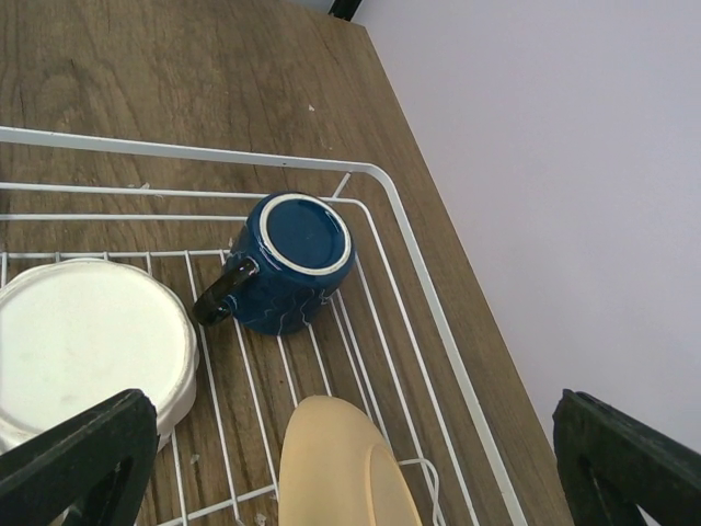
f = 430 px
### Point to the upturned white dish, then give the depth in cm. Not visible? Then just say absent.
<88, 340>, 24.3 cm

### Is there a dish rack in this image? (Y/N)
Y

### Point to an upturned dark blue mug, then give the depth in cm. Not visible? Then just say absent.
<290, 258>, 29.0 cm

